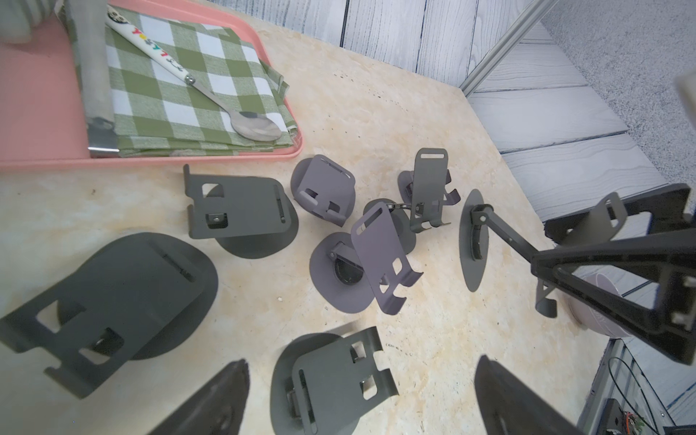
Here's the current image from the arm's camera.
**Lateral offset, tool tip to the grey stand at pixel (x=245, y=215)?
A: left 10 centimeters
B: right 10 centimeters**
A: left 10 centimeters

**How far is the spoon displaced sideways from the gripper fingers?
A: right 11 centimeters
B: left 11 centimeters**
B: left 11 centimeters

**How far must I push the gripper forward so the fingertips line up with the spoon?
A: 11 centimeters
B: 41 centimeters
C: 21 centimeters
D: 78 centimeters**
C: 21 centimeters

**Left or right: where is the black stand at pixel (x=136, y=298) relative to the jaws?
A: left
B: right**
A: left

